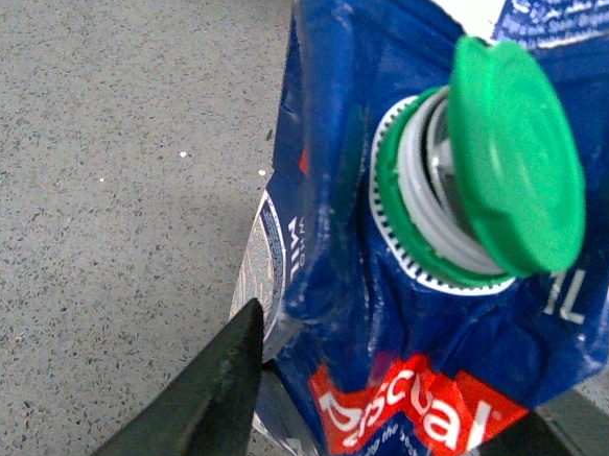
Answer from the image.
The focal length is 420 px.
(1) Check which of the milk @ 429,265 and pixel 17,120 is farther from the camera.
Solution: Farther: pixel 17,120
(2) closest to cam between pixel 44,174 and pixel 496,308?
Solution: Pixel 496,308 is nearer the lens.
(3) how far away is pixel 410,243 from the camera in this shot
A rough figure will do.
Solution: Its depth is about 6 cm.
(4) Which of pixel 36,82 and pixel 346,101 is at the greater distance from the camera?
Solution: That's pixel 36,82.
